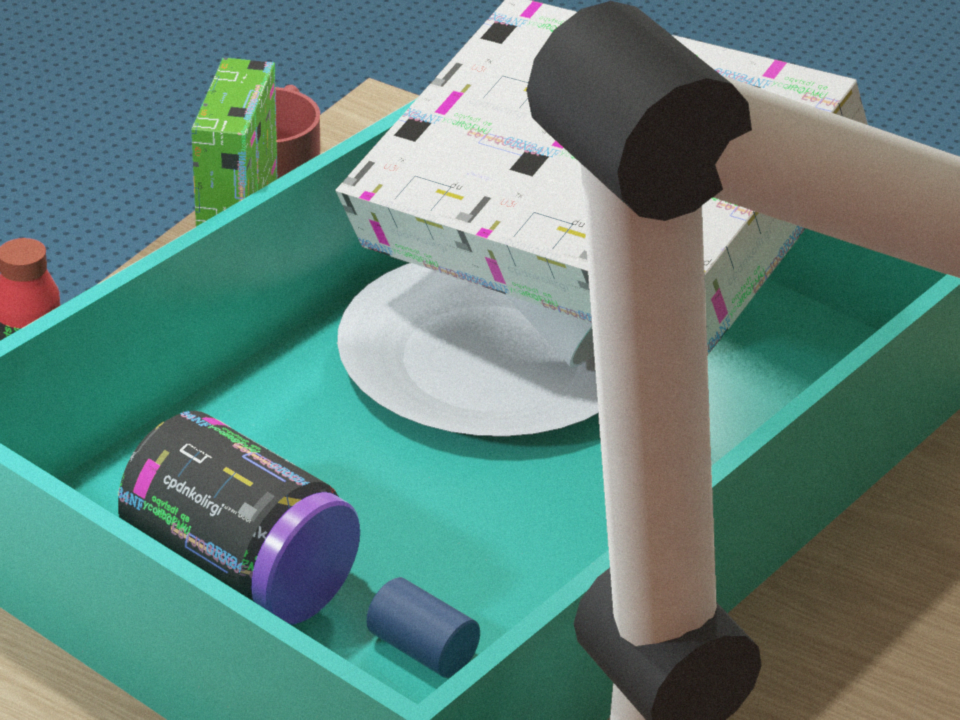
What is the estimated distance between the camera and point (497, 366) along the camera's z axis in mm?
1696

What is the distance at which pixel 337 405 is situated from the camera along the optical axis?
5.457 feet

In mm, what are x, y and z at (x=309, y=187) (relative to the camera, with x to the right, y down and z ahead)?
(-113, -115, 1676)

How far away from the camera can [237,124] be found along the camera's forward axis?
1.628m

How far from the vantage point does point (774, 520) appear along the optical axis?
151.5 cm

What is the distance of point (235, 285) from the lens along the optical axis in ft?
5.436

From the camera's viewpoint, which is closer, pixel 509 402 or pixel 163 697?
pixel 163 697

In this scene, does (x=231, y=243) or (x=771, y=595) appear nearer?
(x=771, y=595)

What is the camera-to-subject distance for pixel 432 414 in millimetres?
1636

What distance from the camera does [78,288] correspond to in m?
3.011

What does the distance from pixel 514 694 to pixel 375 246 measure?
43.9cm

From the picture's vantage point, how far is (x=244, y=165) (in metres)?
1.634

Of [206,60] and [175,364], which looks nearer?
[175,364]

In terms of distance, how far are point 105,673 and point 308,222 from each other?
375 millimetres

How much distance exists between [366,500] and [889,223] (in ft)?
1.944

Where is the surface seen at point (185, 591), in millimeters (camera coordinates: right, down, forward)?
(-158, 125, 1355)

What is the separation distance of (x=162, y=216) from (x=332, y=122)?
1222 millimetres
